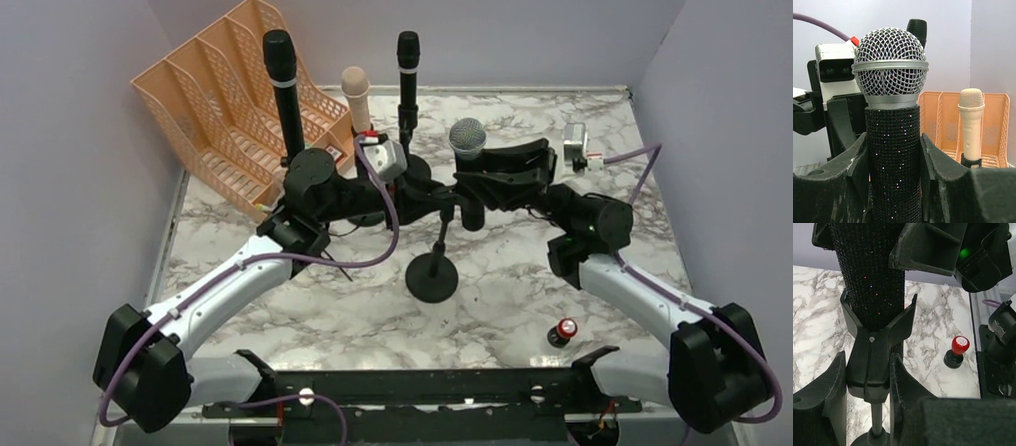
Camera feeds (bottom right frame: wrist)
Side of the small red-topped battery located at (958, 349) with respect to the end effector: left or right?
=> right
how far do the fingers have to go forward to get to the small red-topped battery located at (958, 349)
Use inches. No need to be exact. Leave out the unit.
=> 7
